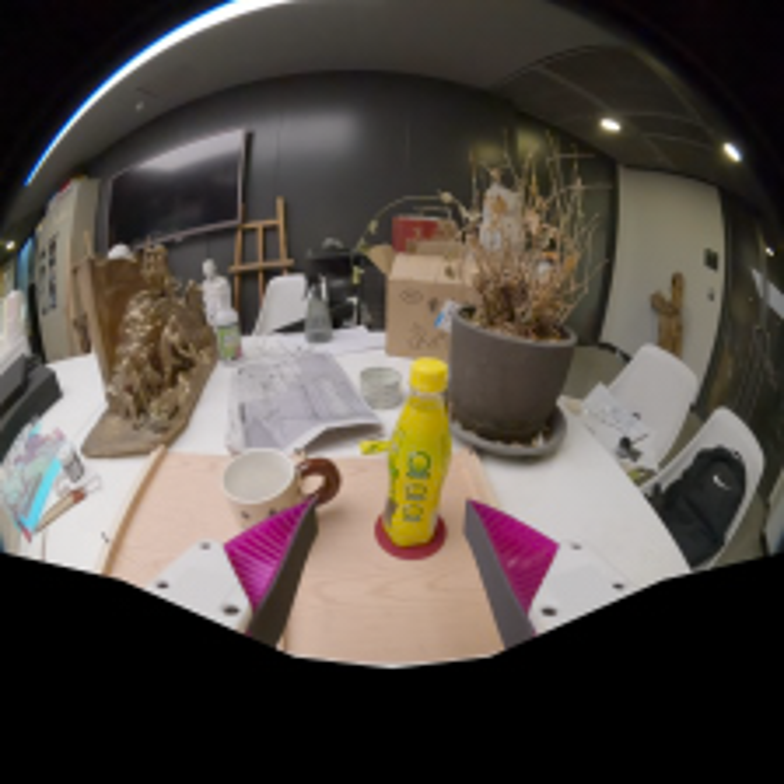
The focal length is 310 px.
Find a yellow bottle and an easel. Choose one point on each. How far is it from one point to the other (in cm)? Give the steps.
Yellow bottle: pixel (421, 446), depth ≈ 26.0 cm
Easel: pixel (260, 225), depth ≈ 193.6 cm
Offset across the image ≈ 167.0 cm
Depth offset = 193.6 - 26.0 = 167.6 cm
Distance = √(offset across the image² + depth offset²) = √(167.0² + 167.6²) = 236.6 cm
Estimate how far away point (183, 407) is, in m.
0.515
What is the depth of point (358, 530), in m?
0.359
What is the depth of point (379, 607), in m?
0.266
